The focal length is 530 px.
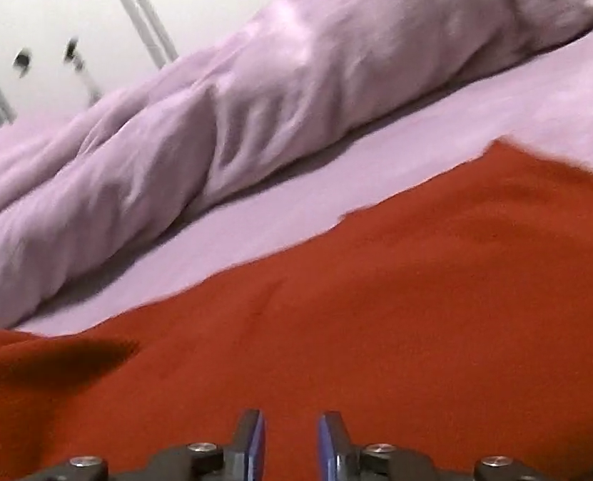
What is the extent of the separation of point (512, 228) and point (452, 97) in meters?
0.32

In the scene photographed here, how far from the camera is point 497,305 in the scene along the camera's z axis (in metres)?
0.24

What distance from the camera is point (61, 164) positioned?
0.72 m

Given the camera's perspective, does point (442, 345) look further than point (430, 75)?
No

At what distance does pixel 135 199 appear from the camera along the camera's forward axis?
58.5cm

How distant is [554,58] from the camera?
1.713ft

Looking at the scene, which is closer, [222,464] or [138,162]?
[222,464]

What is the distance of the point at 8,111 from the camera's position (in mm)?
2143

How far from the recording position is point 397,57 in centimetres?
55.2

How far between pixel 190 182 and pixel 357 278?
34.6 centimetres

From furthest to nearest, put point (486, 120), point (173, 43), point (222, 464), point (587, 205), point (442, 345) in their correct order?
point (173, 43) > point (486, 120) > point (587, 205) > point (442, 345) > point (222, 464)

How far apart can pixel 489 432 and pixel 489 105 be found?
0.39 meters

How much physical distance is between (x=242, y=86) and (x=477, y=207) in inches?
13.42

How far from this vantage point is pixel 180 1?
1946mm

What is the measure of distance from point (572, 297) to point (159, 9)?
2.10m

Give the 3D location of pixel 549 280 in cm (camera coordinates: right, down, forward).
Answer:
(12.1, 1.7, 23.4)

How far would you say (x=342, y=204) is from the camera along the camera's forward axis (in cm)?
45.6

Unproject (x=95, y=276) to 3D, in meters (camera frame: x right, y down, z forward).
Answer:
(-0.254, 0.042, 0.638)

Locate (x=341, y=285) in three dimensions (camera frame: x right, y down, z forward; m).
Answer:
(0.025, 0.025, 0.300)

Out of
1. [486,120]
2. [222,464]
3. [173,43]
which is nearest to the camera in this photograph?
[222,464]

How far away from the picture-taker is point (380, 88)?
56.5 cm

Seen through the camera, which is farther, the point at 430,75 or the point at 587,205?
the point at 430,75

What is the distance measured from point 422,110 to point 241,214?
0.742ft
